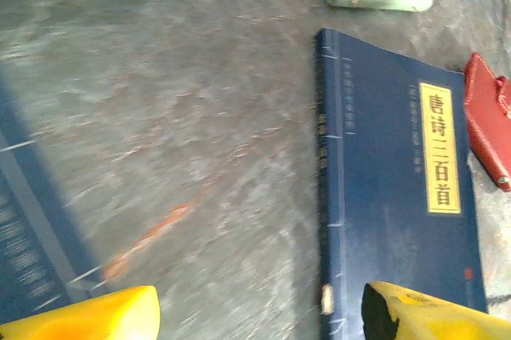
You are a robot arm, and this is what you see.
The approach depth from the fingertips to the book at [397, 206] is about 4.4 in.
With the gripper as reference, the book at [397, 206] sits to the right.
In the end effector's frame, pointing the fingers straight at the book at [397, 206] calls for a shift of 3.4 in to the right and 1.4 in down.
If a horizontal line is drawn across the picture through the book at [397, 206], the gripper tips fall below it.
